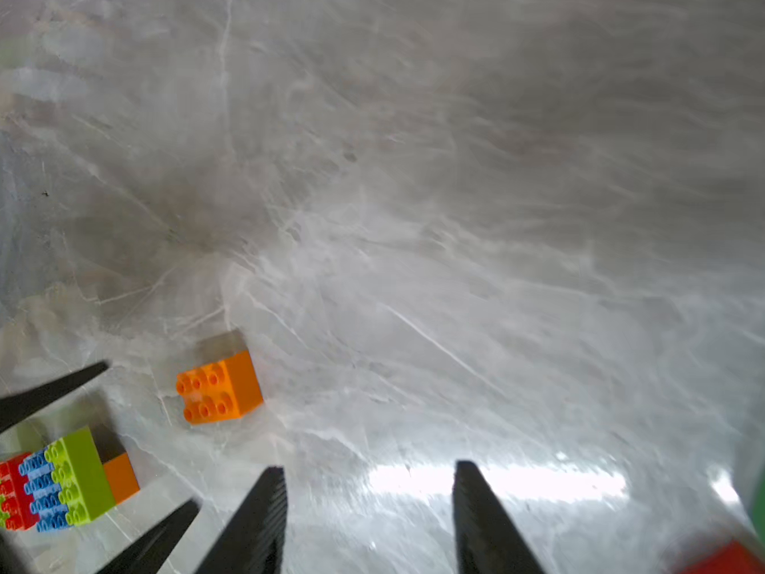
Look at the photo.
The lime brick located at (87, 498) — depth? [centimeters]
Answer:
The lime brick located at (87, 498) sits about 29.4cm away.
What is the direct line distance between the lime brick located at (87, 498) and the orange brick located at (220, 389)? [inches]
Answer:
Close to 6.9in.
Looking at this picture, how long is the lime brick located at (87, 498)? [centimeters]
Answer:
I'd guess 6.3cm.
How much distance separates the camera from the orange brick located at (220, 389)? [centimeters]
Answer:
22.5cm.
